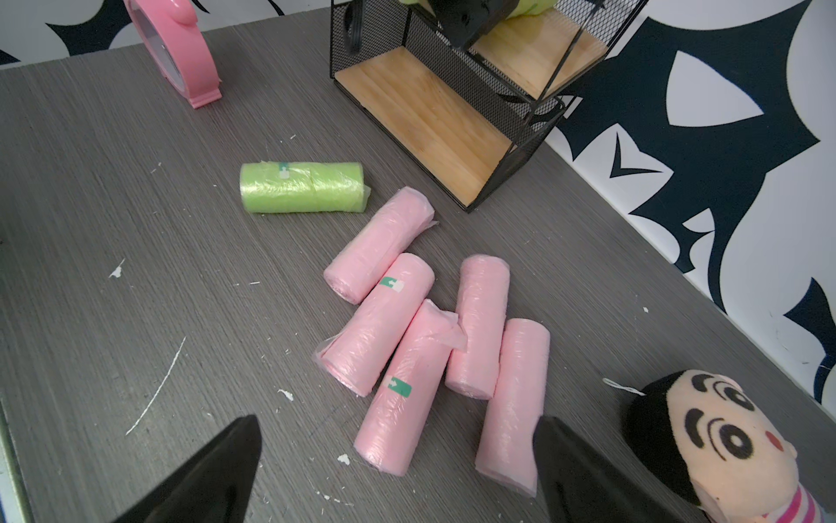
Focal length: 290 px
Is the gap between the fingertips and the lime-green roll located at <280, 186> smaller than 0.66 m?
yes
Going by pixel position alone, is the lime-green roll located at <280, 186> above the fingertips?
yes
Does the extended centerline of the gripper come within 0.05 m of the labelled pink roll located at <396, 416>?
no
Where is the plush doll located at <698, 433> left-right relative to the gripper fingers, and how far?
0.252 m right
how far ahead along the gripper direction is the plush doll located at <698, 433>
0.103 m
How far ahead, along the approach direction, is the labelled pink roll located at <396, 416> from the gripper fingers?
0.101 m
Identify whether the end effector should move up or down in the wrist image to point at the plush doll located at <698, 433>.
down
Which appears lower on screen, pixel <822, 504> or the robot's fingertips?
pixel <822, 504>
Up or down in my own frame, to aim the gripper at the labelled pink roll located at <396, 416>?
down
